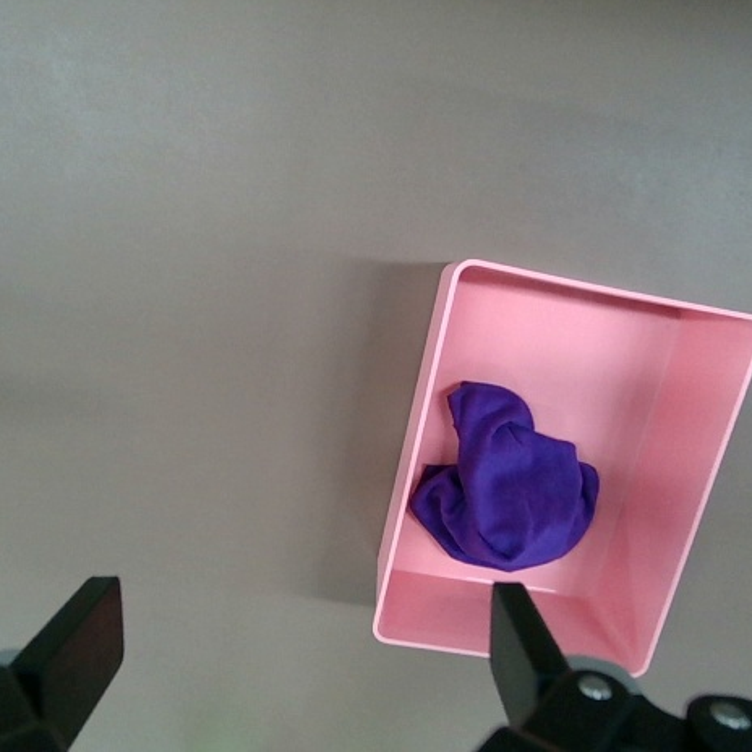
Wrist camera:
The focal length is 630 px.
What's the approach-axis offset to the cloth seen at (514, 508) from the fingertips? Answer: 35.9 cm
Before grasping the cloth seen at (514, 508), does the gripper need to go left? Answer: no
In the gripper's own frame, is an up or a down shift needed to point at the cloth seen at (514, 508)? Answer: down
